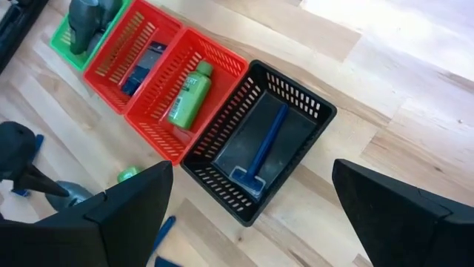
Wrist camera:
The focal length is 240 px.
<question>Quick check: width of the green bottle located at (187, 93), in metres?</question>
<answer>0.035 metres</answer>
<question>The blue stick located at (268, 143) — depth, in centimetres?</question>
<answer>30.0 centimetres</answer>
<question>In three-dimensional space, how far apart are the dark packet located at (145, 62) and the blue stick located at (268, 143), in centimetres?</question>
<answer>23.5 centimetres</answer>
